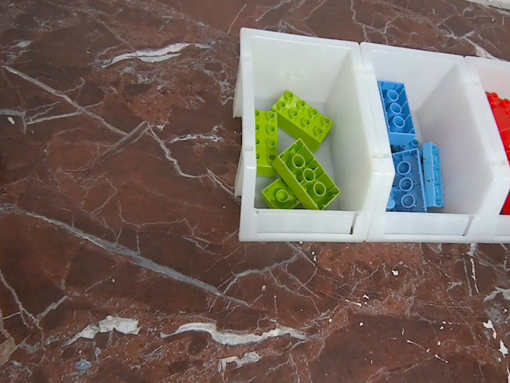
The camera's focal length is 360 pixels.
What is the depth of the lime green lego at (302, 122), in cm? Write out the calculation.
Real size ≈ 6.4 cm
Edges: (276, 103), (325, 138)
Size in pixels = √((325 - 276)² + (138 - 103)²) = 60 px
Distance from the camera = focal length × real size / size in pixels = 360 × 6.4 / 60 = 38.4 cm
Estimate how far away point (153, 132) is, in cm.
36.9
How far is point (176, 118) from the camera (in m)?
0.380
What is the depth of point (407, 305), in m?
0.355
